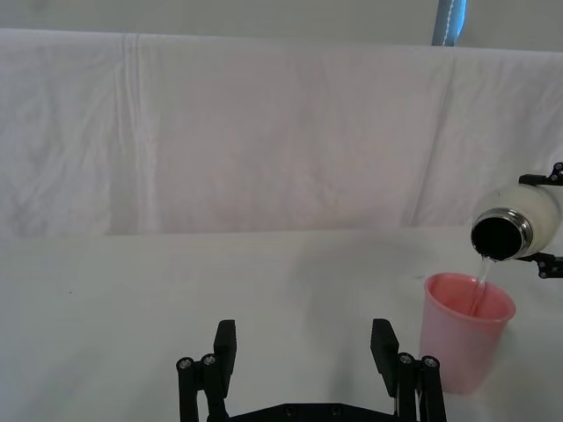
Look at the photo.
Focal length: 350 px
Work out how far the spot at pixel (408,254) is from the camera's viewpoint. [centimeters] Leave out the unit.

53.8

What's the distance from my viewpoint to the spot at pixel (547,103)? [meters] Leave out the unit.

0.600

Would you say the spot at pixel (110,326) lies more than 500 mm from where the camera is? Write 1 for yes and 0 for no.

0

